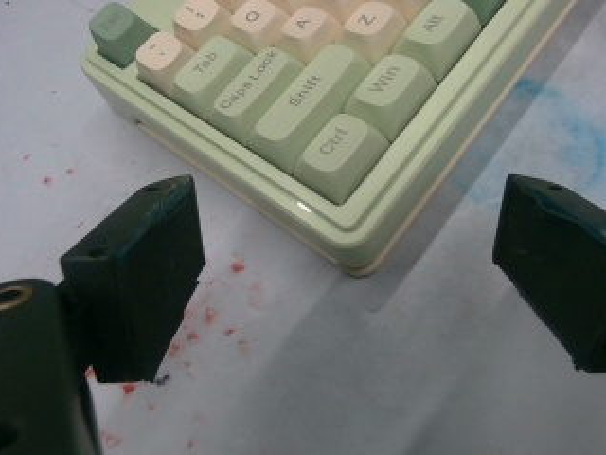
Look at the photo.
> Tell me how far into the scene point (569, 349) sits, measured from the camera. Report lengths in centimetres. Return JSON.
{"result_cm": 7.7}
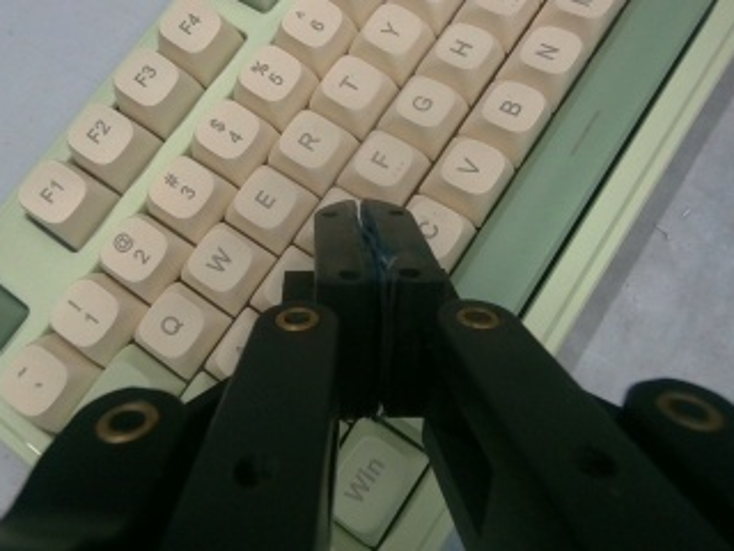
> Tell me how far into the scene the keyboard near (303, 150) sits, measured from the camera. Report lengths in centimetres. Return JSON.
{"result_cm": 12.4}
